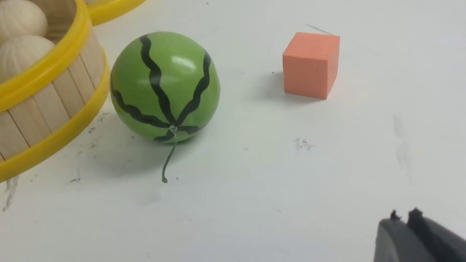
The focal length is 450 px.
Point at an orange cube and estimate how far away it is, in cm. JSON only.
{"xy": [311, 52], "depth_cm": 32.3}
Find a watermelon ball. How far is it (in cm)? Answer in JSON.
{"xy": [165, 85], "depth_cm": 27.5}
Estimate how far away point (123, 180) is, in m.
0.304
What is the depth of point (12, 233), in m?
0.285
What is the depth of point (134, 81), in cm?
27.6
